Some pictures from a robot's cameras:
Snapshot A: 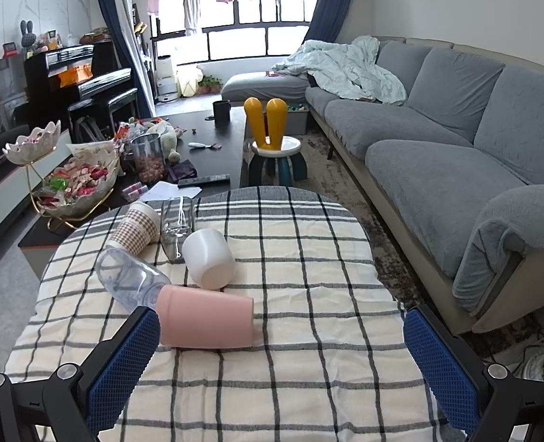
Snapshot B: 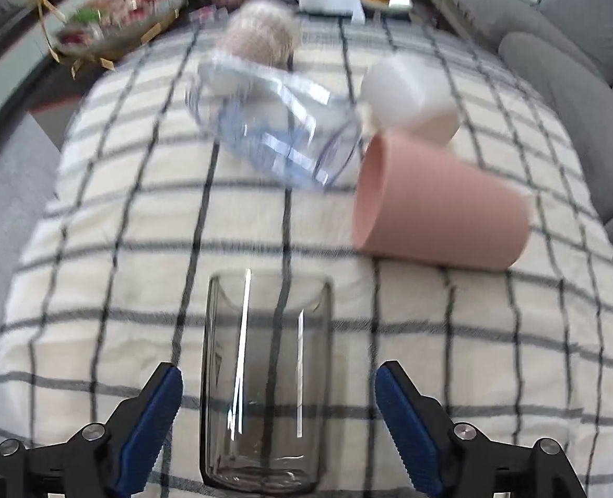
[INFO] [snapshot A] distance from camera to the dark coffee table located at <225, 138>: 121 centimeters
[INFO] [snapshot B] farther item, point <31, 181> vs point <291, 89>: Point <31, 181>
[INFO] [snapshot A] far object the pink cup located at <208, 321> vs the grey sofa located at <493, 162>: The grey sofa
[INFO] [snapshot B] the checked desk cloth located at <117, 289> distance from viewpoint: 19 centimeters
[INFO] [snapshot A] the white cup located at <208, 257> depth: 38 centimeters
